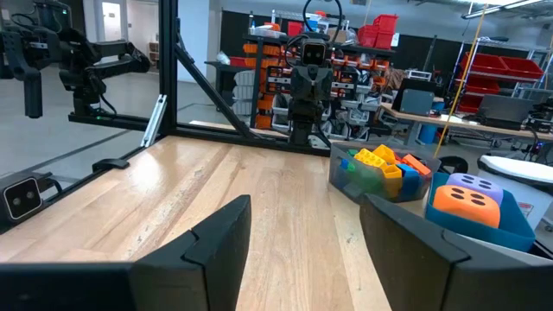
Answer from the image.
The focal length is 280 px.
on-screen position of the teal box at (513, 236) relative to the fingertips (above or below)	below
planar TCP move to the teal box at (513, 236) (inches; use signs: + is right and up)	+11.2, -6.3
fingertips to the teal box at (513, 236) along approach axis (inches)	7.8
